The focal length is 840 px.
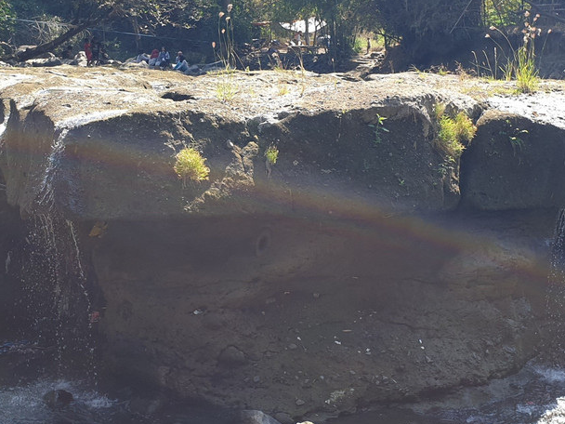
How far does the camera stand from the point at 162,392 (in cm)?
731

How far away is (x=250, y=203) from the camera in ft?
22.9

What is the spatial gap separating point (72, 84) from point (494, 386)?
5346 mm

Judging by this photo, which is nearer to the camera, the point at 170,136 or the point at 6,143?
the point at 170,136

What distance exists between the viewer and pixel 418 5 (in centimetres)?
2232

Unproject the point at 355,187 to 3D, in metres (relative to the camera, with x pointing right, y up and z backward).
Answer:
(0.63, 0.21, -7.26)

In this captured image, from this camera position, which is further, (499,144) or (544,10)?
(544,10)

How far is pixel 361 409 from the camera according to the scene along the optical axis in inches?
284

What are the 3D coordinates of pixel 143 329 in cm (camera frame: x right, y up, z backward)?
(-124, -105, -761)

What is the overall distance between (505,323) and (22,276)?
17.1 ft

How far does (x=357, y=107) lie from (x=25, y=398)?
12.6ft

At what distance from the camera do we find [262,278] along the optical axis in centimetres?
757

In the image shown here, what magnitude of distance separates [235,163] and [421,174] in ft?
5.48

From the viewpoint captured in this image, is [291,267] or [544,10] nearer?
[291,267]

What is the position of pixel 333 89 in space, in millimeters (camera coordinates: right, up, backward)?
(470, 1131, -7792)

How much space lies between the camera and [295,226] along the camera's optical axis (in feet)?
24.5

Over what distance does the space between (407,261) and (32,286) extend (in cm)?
411

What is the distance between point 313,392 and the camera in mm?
7235

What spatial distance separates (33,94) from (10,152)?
2.08ft

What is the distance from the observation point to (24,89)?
9094 mm

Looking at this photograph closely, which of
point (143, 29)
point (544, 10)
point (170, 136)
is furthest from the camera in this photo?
point (143, 29)

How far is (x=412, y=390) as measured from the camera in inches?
292

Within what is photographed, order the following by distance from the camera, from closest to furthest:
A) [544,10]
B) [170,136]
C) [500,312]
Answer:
[170,136] < [500,312] < [544,10]
